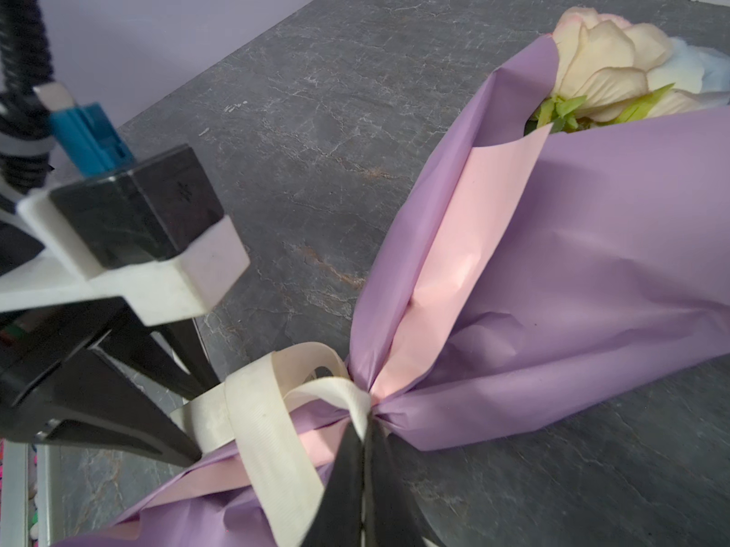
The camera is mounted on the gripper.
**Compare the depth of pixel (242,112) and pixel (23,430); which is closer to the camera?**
pixel (23,430)

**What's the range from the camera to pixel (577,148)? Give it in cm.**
15.3 cm

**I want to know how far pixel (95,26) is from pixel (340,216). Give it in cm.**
49.1 cm

